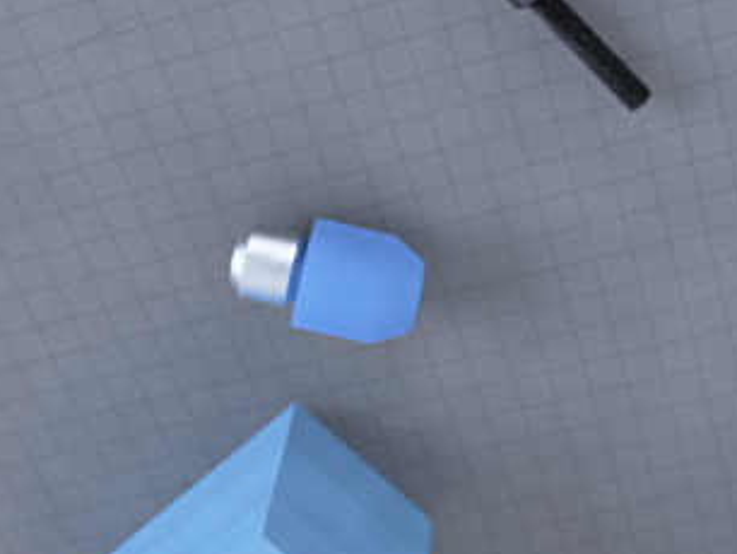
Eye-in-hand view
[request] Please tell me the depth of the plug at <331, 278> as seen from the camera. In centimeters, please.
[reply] About 24.4 cm.
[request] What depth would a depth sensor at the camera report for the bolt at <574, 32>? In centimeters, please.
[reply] About 23.2 cm.
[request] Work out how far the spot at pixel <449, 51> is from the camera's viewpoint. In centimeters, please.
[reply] About 24.3 cm.
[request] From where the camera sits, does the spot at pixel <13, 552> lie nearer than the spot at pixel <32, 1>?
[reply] Nope.
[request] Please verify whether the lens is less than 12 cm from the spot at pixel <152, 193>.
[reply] Nope.
